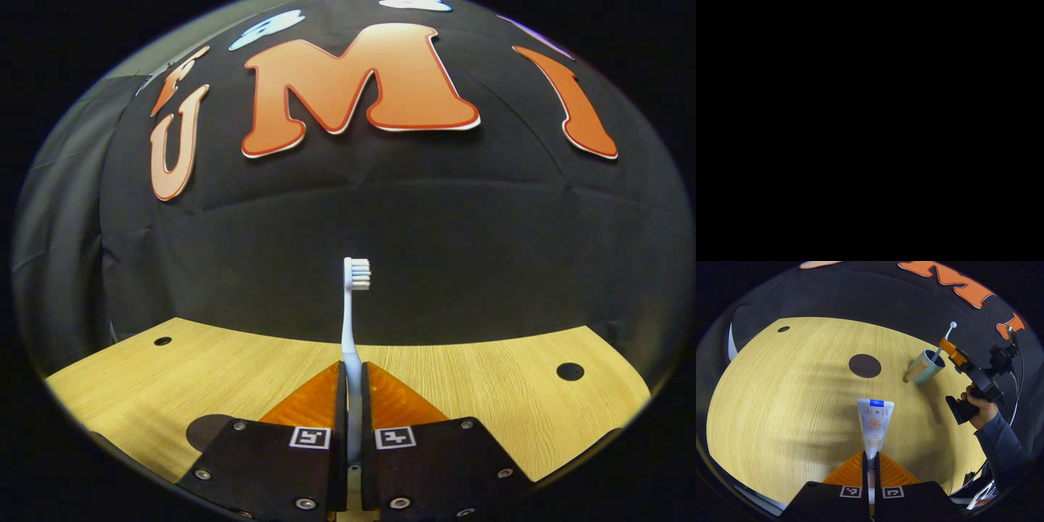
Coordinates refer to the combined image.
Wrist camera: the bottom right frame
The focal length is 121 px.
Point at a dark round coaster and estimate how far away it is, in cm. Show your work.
Location: (865, 365)
Edge pixels: (848, 365), (881, 365)
Span in pixels = 881 − 848 = 33 px
Real span ≈ 8.6 cm
Depth = focal length × real span ÷ span in pixels = 121 × 8.6 ÷ 33 = 31.5 cm
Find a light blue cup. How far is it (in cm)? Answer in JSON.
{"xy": [931, 367], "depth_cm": 26.3}
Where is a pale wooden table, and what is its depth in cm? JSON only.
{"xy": [778, 413], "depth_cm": 19.1}
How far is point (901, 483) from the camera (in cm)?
6.9
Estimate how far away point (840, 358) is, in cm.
29.4
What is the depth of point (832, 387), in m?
0.250
